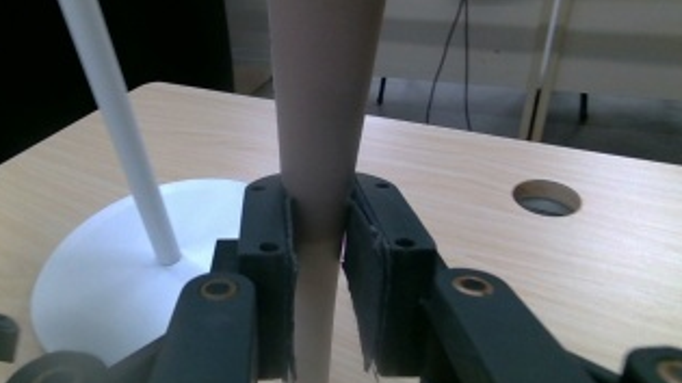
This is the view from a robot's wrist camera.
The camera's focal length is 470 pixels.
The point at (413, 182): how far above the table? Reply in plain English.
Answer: Its height is 0 millimetres.
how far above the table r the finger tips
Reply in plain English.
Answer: The tips are 183 millimetres up.
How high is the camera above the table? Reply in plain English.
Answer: The camera is at 253 millimetres.
